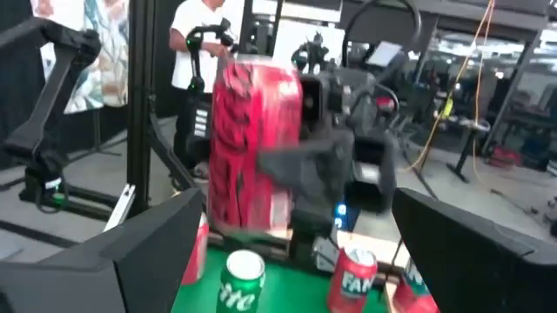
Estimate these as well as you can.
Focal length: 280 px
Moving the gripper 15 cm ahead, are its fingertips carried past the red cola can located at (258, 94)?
yes

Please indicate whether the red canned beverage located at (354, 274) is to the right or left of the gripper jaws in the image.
right

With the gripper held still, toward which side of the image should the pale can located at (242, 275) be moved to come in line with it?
right

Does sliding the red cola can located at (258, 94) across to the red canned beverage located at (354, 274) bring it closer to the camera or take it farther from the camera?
farther

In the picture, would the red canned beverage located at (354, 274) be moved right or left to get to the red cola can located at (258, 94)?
left

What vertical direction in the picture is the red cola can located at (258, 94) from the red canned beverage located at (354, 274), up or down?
up

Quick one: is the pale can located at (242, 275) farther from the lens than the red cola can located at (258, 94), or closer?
farther

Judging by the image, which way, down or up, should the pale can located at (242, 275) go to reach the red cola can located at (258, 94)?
up

